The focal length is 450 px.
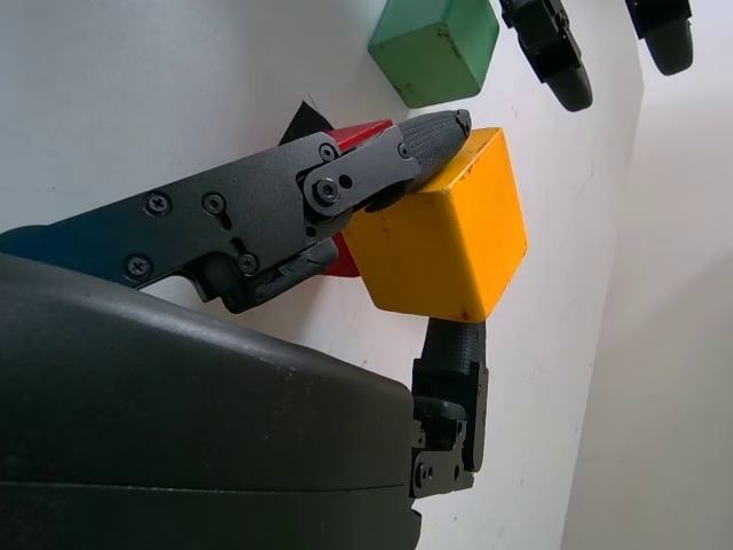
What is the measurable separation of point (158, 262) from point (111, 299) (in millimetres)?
20

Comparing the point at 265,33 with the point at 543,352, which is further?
the point at 543,352

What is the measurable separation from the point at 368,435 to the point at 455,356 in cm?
6.2

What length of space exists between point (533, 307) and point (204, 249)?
1.345 feet

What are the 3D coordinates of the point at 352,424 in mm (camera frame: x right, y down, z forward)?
(-4, 26, 79)

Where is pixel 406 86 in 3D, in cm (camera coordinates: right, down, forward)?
(1.7, -10.7, 25.3)

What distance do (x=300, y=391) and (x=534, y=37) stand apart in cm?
26.1

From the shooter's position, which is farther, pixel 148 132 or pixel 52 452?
pixel 148 132

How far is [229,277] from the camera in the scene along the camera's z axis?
82mm

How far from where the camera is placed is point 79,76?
0.137 meters

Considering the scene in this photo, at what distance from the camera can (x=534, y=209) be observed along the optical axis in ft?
1.414

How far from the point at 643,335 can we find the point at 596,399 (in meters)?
0.119

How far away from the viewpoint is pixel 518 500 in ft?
1.454

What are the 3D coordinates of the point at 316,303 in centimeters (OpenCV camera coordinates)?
(-2.9, 1.3, 22.0)

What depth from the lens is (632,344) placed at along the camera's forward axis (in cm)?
65.6

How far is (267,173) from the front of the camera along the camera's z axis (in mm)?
84

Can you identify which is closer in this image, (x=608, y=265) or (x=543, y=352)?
(x=543, y=352)

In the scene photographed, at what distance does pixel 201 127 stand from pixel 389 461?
0.461 ft

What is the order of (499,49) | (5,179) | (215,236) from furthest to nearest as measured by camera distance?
(499,49), (5,179), (215,236)

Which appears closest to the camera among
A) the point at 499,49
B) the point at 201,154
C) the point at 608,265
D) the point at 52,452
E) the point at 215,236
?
the point at 52,452

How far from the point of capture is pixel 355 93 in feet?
0.765

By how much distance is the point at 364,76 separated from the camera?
238 millimetres

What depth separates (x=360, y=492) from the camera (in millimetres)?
81
